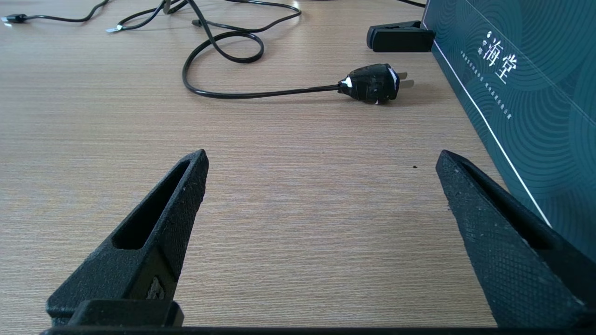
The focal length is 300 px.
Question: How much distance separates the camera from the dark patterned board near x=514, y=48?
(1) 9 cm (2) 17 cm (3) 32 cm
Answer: 2

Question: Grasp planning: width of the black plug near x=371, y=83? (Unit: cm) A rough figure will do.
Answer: 4 cm

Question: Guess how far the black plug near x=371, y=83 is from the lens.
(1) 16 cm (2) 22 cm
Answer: 2

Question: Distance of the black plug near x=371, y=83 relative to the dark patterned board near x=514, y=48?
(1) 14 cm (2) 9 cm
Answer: 2

